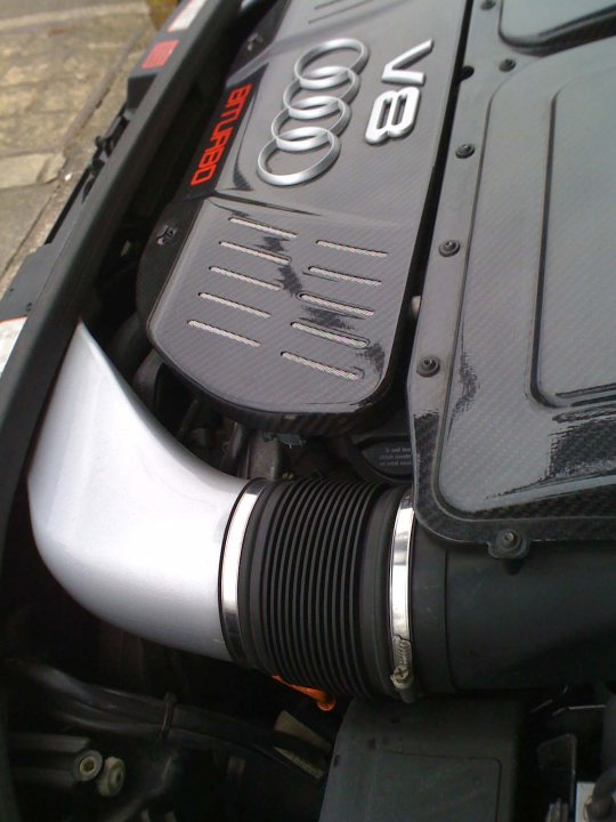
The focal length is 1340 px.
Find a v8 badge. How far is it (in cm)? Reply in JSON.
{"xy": [399, 102], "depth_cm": 80.0}
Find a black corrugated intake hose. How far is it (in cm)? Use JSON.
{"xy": [321, 585], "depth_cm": 63.3}
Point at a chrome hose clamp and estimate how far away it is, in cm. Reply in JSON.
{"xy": [400, 598], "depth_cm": 61.3}
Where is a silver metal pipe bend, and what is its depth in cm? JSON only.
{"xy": [128, 509], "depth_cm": 67.9}
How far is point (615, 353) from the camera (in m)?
0.605
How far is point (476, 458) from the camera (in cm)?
60.7
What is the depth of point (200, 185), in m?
0.816
